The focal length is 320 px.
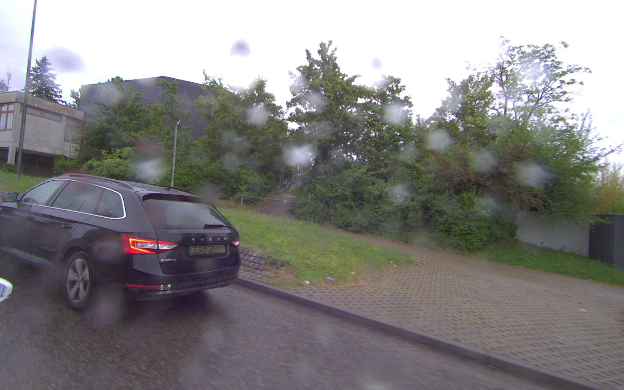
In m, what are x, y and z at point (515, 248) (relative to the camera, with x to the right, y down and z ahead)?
(9.86, 2.12, 15.63)

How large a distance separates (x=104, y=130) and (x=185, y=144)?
589 centimetres

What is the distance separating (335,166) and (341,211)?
423 centimetres

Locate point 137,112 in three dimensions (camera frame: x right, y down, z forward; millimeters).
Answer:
(-13360, -6684, 24315)

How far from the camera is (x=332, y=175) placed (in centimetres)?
1763

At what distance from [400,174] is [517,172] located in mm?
5540

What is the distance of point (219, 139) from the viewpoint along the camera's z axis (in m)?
24.7

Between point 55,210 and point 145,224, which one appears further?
point 55,210

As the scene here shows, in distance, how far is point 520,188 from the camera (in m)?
14.7

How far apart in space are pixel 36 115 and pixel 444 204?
37.0 metres

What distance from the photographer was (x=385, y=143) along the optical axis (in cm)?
1821

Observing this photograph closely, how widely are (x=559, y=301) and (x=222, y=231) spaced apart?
7.59 m

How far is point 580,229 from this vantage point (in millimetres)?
17094

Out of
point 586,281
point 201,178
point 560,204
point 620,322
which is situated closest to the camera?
point 620,322

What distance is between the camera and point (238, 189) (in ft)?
69.5

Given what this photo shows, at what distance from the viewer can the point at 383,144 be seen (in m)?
21.0

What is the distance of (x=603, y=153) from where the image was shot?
1550cm

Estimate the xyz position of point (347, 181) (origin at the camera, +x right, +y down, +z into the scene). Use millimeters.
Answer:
(1742, -1115, 16373)

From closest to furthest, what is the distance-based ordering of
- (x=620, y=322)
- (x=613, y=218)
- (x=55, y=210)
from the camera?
(x=55, y=210) → (x=620, y=322) → (x=613, y=218)

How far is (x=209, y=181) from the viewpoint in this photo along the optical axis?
20.4 m

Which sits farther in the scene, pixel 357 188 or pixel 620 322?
pixel 357 188

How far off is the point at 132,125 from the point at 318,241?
20.5m
